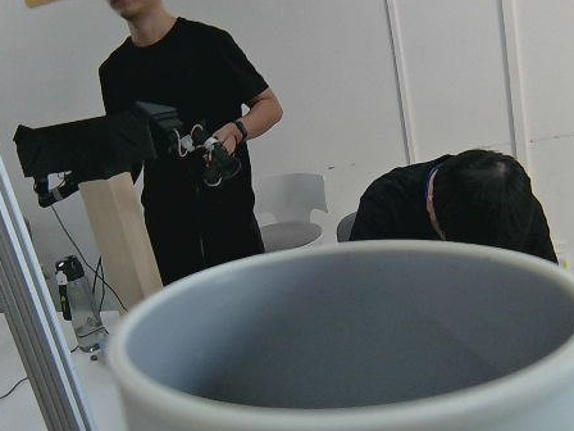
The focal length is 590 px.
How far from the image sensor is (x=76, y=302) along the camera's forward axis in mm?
1427

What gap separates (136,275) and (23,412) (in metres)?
0.42

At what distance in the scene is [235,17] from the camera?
2.58 m

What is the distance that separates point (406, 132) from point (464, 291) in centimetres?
242.8

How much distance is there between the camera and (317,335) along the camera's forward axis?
0.389 ft

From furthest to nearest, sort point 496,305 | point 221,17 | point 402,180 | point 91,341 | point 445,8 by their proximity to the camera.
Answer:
point 221,17 > point 445,8 > point 91,341 > point 402,180 > point 496,305

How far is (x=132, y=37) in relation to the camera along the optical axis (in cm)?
181.6

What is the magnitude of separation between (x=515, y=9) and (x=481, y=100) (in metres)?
0.34

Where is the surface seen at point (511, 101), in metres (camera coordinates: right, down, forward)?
(0.872, -0.440, 2.289)

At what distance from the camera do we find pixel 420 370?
115mm

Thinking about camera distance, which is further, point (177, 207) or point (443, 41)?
point (443, 41)

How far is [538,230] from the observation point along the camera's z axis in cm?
125.3

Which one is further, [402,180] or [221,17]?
[221,17]

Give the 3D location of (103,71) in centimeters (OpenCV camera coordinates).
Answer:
(-56.8, -44.5, 189.6)

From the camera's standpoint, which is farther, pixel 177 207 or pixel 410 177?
pixel 177 207

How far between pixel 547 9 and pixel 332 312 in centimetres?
238.6

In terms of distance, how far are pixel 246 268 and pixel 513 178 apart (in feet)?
3.65

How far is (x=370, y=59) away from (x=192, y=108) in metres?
0.95

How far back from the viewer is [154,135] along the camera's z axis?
55.42 inches

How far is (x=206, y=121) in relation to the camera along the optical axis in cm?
179.5

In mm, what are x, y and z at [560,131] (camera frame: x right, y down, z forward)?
(1057, -325, 2264)

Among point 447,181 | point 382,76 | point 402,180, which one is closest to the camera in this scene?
point 447,181

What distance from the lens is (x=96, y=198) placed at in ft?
4.93
